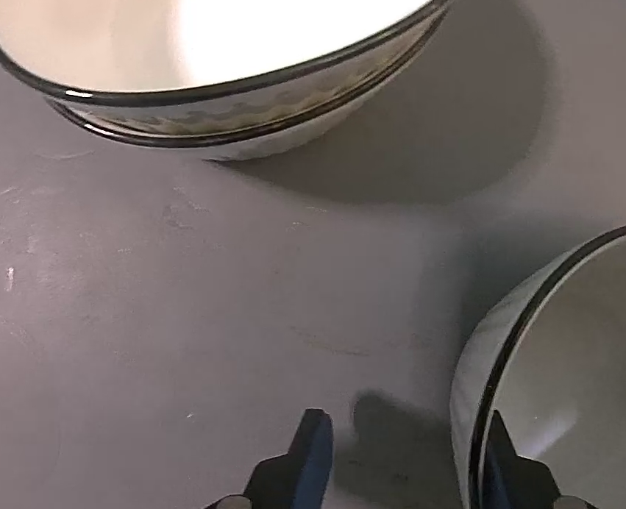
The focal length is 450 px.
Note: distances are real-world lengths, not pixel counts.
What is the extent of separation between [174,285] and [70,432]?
0.069 meters

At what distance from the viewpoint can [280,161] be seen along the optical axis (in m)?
0.148

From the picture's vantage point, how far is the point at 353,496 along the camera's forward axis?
0.141 metres

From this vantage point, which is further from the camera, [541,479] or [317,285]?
[317,285]

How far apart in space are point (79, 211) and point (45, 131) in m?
0.038

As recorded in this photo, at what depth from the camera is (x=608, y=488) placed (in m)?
0.122

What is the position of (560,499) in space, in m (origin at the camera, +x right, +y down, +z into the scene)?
(0.045, 0.045, 0.066)

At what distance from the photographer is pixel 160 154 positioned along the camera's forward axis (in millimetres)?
147

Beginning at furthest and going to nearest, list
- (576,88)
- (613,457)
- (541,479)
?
1. (576,88)
2. (613,457)
3. (541,479)

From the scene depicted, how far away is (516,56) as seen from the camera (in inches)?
6.02

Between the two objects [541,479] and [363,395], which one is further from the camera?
[363,395]

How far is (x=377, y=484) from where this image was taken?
0.463ft

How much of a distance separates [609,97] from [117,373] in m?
0.219

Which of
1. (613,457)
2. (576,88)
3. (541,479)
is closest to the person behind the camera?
(541,479)

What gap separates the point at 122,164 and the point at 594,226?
175 mm

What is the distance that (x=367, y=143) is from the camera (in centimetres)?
14.9

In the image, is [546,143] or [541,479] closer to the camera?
[541,479]

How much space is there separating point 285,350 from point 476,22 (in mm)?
142

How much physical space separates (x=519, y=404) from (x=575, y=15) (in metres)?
0.167

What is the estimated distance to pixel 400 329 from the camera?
145 millimetres

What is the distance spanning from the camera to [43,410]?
0.140 meters

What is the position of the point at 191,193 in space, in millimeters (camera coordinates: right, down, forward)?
(-41, -21, 147)

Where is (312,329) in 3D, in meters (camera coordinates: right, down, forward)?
(0.000, 0.024, 0.145)
